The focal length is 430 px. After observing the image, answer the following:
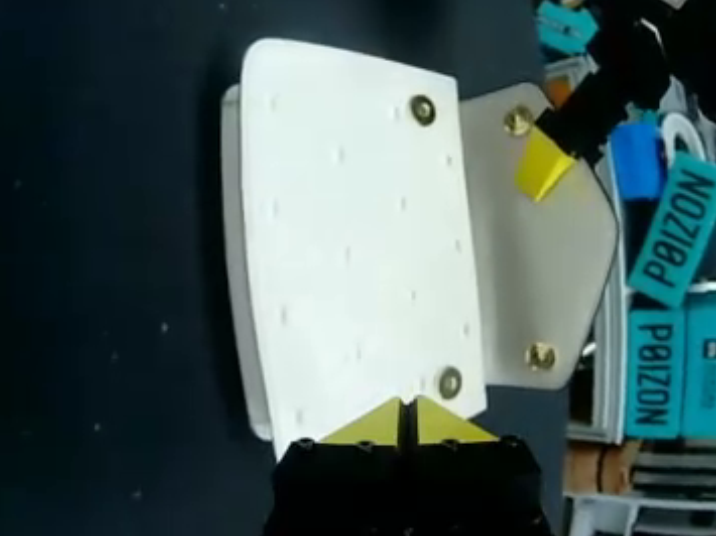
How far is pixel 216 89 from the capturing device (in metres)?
0.213

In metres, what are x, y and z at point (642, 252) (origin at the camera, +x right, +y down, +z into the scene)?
(0.653, -0.026, 0.833)

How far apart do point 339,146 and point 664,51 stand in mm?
169

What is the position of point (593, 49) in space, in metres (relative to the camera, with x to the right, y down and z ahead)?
(0.122, -0.115, 0.178)

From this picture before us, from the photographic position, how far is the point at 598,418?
36.16 inches

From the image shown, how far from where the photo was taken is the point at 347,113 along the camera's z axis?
0.198m

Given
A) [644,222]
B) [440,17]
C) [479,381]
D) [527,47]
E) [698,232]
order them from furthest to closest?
[644,222] → [698,232] → [527,47] → [440,17] → [479,381]

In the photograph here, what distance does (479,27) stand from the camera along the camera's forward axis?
0.426m

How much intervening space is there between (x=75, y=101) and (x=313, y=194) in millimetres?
127

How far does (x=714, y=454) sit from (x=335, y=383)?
3.083m

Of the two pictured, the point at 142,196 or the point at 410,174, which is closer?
the point at 142,196

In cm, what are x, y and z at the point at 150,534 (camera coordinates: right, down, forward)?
(-11.0, 13.7, 17.0)

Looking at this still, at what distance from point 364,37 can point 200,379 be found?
26.2 cm

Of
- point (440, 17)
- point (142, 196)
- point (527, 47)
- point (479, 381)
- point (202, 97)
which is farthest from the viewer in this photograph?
point (527, 47)

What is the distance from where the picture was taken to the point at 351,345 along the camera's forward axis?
0.194 metres

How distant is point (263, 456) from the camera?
0.223 metres

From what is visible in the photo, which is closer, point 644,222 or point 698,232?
point 698,232

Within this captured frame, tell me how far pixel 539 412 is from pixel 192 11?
1.763ft

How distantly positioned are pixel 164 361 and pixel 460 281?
16.2 cm

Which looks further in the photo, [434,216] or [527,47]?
[527,47]

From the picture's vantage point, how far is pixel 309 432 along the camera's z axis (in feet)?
0.585

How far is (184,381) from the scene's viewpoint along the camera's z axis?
0.197 meters

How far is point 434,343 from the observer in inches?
8.66
